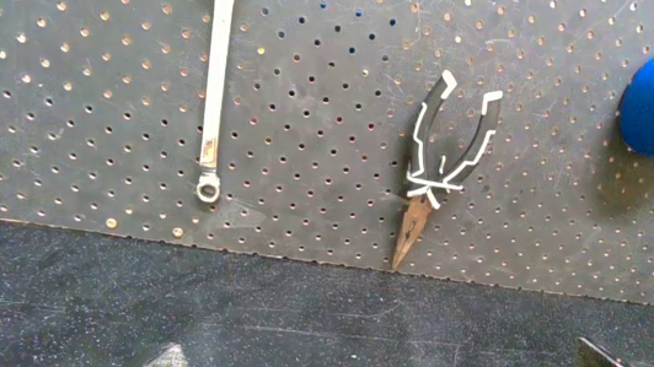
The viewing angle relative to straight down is 63°.
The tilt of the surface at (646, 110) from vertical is 9°.
